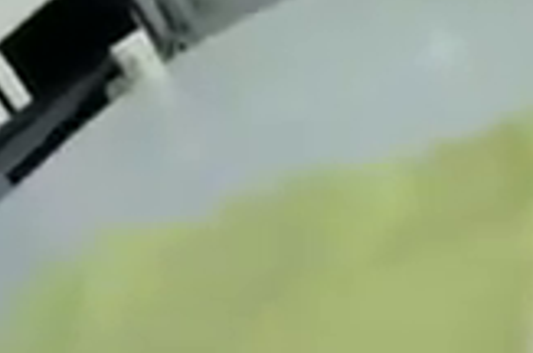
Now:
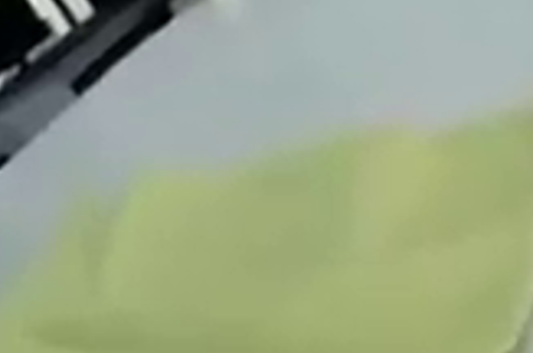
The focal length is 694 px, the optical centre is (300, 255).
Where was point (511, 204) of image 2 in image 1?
[493, 345]
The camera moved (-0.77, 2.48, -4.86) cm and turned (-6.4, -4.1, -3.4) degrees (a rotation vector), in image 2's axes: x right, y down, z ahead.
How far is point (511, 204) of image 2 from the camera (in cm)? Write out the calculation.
Match in image 1: (493, 345)
Lens distortion: too large to triangulate
Depth ~ 22.5 cm
